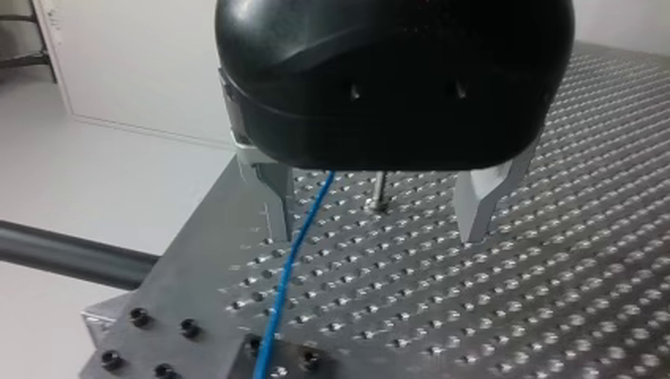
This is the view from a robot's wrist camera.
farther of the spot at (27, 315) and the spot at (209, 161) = The spot at (209, 161)
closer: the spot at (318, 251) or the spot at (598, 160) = The spot at (318, 251)
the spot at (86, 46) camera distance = 152.9 cm
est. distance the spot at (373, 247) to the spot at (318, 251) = 4.1 cm
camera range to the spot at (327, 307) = 30.2 cm
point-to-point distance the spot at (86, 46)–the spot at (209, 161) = 52.1 cm
